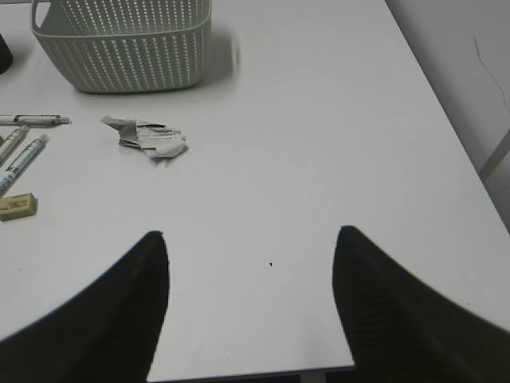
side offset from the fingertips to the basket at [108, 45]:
15.3 centimeters to the left
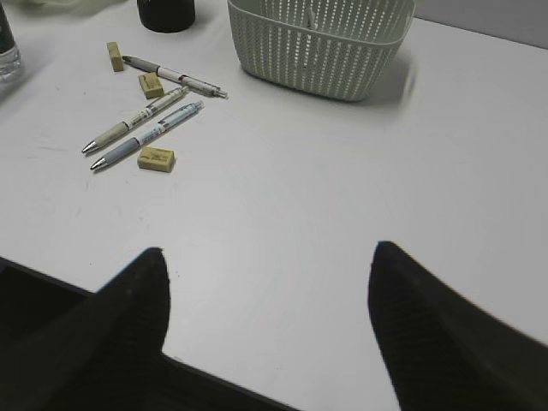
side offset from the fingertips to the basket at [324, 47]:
6.4 centimeters to the right
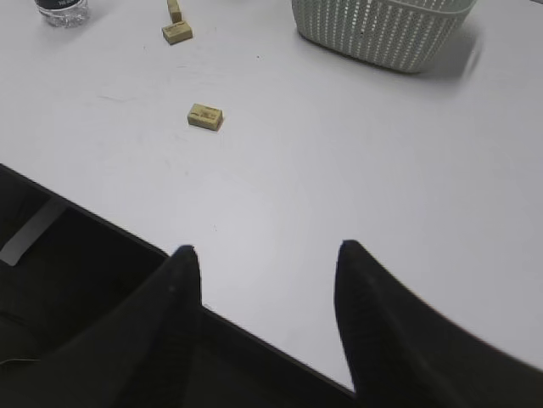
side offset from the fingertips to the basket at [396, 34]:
14.4 centimeters to the right
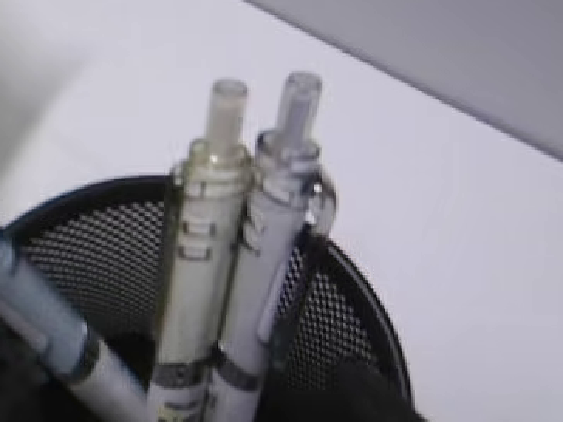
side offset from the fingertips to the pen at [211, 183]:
0.5 centimeters to the right
